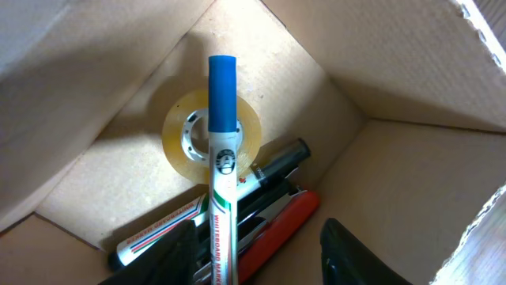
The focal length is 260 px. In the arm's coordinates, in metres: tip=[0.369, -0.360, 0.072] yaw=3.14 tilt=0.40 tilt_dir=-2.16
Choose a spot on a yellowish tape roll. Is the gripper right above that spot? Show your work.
Yellowish tape roll: at (192, 102)
Spot straight below the gripper: (240, 209)
Offset right in the picture ≈ -0.021 m
Offset up in the picture ≈ 0.049 m
Picture right, in the arm's axes = (cos(yaw), sin(yaw)) = (cos(3.14), sin(3.14)) = (-1.000, 0.002)
Picture up, in the arm's axes = (-sin(yaw), cos(yaw)) = (-0.002, -1.000)
Move = offset right * picture right + offset up * picture up = -0.021 * (-1.000, 0.002) + 0.049 * (-0.002, -1.000) = (0.021, -0.049) m
Target = tip + move = (0.369, -0.360) + (0.021, -0.049) = (0.390, -0.409) m
Length of the move = sqrt(0.021^2 + (-0.049)^2) = 0.053 m
Lined up (within 0.02 m)? 0.053 >= 0.02, so no
